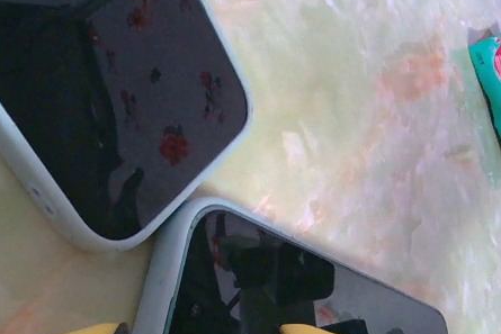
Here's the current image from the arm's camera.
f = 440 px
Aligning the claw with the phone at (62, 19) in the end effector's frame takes 1.2 in to the left and 2.2 in up.
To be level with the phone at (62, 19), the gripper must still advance 1.2 in.
